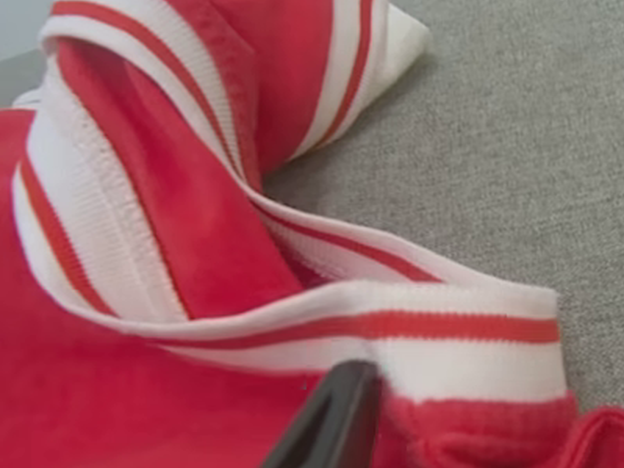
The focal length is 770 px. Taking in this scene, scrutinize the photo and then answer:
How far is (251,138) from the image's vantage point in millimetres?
179

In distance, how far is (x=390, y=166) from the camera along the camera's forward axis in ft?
0.607

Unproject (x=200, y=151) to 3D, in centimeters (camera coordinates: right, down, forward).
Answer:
(-1.9, -1.5, 15.9)

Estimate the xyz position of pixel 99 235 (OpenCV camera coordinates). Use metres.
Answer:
(-0.036, 0.001, 0.155)

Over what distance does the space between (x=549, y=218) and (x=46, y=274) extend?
0.305 feet

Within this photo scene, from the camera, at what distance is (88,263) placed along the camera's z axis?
15.4cm

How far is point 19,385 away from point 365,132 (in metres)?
0.094

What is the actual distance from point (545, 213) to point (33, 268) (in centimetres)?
9.5

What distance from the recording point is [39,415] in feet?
0.508

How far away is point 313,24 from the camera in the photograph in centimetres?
19.3

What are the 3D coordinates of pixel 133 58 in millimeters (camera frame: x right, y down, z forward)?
(-32, -33, 165)

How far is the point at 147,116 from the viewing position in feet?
0.544

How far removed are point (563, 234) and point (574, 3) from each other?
93 millimetres

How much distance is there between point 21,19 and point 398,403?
0.456 m

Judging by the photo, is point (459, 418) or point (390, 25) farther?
point (390, 25)

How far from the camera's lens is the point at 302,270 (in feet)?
0.515

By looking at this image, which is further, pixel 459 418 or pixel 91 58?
pixel 91 58

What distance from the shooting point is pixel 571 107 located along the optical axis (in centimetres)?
17.5

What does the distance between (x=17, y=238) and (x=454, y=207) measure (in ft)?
0.275

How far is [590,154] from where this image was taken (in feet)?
0.529
